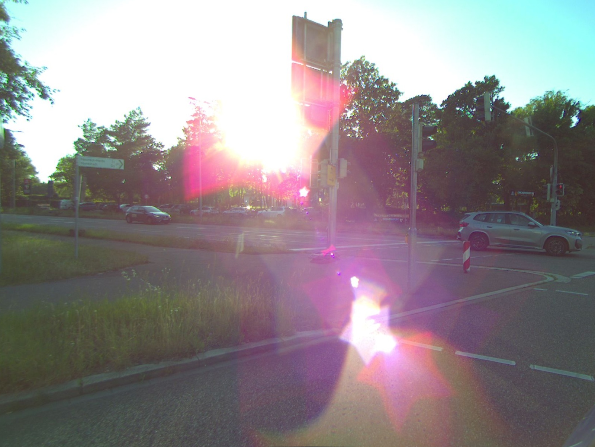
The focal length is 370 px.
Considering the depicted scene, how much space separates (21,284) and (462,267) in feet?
32.5

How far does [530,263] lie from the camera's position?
10.8 m

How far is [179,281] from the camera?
24.1 ft

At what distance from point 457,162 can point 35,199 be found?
83.9 meters

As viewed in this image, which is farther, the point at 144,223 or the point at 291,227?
the point at 144,223

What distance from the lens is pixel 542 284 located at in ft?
25.8

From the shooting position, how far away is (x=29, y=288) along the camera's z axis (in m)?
6.42

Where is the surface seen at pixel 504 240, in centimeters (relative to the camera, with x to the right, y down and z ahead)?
(829, 65, 1446)

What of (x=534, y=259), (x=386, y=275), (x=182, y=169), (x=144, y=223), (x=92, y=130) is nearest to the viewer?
(x=386, y=275)

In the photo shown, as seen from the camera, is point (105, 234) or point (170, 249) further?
point (105, 234)

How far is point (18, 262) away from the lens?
293 inches

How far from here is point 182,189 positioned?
7557cm

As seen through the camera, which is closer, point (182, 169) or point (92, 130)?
point (92, 130)

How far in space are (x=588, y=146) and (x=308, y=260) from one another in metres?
44.3

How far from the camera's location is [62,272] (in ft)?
24.6

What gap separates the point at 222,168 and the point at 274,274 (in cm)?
5893

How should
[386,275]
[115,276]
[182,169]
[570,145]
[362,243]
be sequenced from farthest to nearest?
1. [182,169]
2. [570,145]
3. [362,243]
4. [386,275]
5. [115,276]

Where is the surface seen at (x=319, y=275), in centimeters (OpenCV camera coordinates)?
(51, 114, 849)

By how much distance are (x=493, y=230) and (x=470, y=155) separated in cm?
2623

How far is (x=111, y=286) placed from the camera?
6.71 metres

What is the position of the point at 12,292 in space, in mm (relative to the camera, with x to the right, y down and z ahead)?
(-4565, 1061, 6113)

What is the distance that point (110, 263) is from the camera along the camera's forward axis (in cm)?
879

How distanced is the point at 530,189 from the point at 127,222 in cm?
4123
